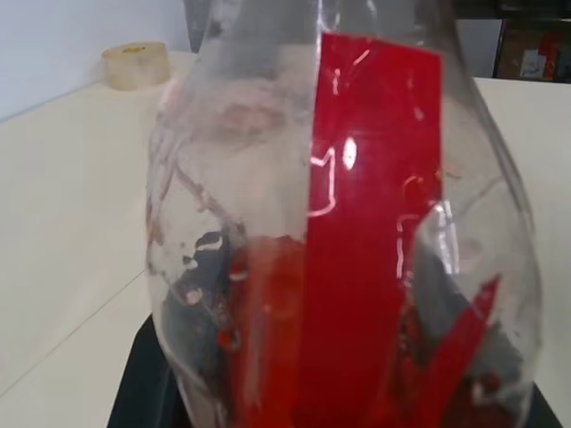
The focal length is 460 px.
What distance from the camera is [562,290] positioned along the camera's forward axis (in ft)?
0.92

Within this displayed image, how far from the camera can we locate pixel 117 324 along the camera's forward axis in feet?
0.93

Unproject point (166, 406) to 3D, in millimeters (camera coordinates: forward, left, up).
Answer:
(61, 16, -26)

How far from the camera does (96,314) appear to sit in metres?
0.29

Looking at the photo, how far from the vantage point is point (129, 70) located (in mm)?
661

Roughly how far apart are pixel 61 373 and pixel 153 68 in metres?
0.52

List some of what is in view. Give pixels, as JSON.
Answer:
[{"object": "red drink", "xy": [272, 380]}, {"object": "bottle", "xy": [347, 218]}]

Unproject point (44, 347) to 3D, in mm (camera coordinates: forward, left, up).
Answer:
(272, 147, -82)

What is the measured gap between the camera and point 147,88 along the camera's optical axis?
0.68 meters

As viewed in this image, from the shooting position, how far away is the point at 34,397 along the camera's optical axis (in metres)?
0.24

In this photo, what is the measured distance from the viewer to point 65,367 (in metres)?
0.26

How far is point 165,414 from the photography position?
2.39 inches
